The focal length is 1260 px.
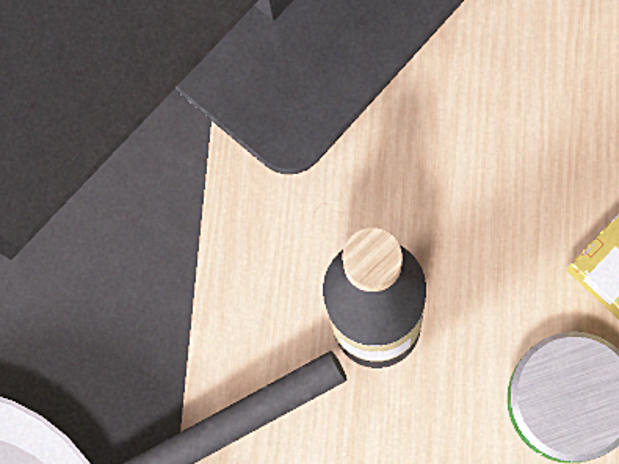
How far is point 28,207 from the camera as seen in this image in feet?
2.493

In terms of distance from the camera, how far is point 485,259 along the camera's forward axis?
0.865 m

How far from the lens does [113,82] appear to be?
73.2cm

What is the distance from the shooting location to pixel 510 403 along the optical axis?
0.818m

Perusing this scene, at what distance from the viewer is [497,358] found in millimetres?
850

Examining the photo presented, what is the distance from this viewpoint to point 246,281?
0.873 metres

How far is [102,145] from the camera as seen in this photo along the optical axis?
78.3cm

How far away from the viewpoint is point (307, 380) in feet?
2.578

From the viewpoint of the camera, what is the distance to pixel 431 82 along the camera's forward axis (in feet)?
2.940
